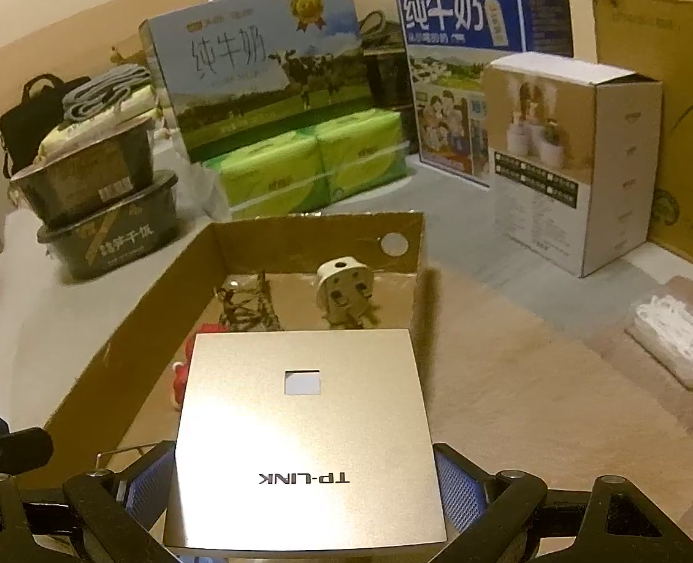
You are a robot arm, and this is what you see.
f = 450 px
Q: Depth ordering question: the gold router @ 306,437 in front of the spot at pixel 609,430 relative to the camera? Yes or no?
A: Yes.
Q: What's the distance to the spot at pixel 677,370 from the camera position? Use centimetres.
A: 27.1cm.
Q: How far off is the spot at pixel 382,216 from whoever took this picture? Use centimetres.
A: 40.6cm.
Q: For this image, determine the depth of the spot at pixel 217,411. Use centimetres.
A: 13.3cm.
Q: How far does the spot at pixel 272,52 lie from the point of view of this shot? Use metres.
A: 0.527m.
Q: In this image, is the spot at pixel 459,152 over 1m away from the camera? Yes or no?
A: No.
